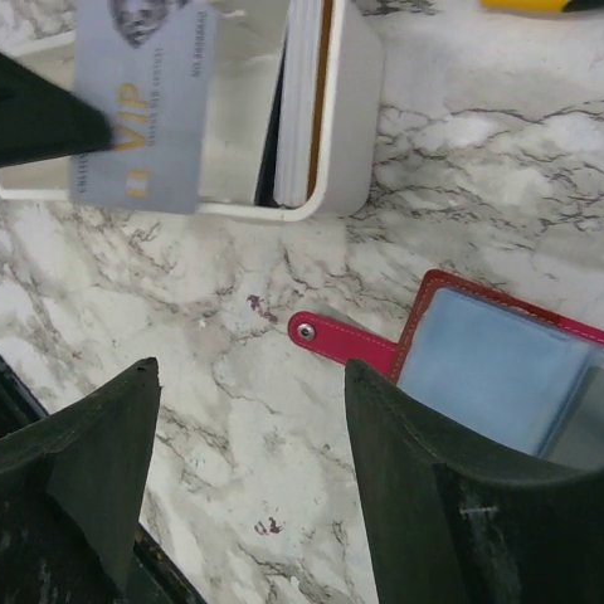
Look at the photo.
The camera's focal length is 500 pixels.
1. distance camera the pink strap @ (336, 340)
Give it in inches. Roughly is fine. Leave out the unit.
10
2. Which way must you shift to be aligned with the pink strap @ (336, 340): left or right?
right
3. Robot self-check: advance 2 in in gripper direction; still short of the white tray @ (354, 82)? (Y/N)
Y
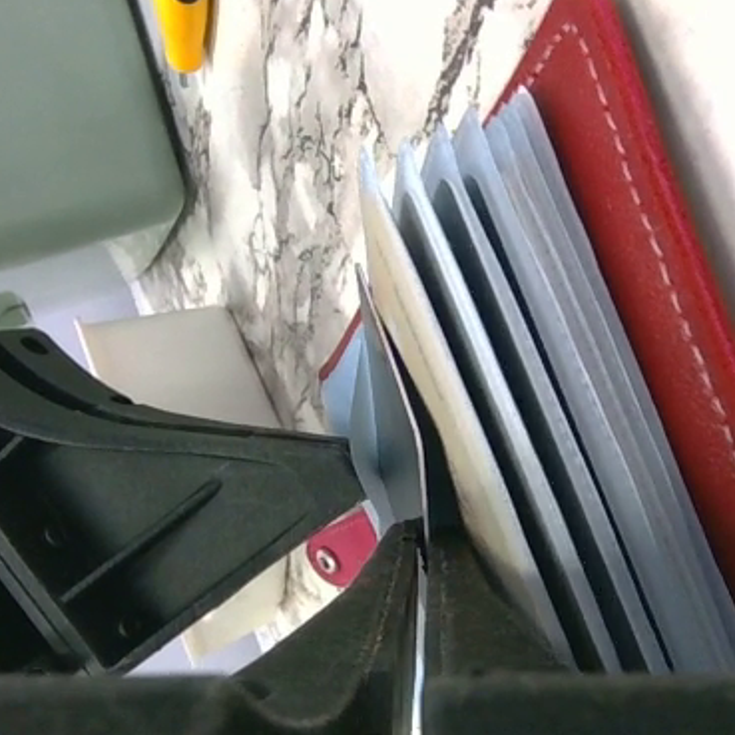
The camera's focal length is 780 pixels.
4. distance camera the card holder @ (578, 68)
Give it in inches. Roughly is fine. Leave out the unit.
3
5. Which way must you shift to be aligned with the card holder @ (578, 68): left or right?
right
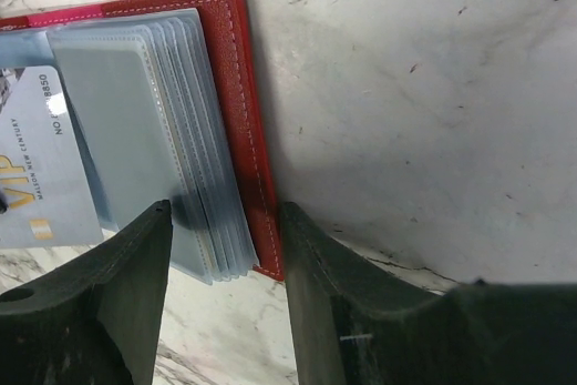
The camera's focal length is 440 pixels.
6. distance camera the red card holder @ (220, 6)
Give it in inches. Roughly is fine. Leave out the unit.
5
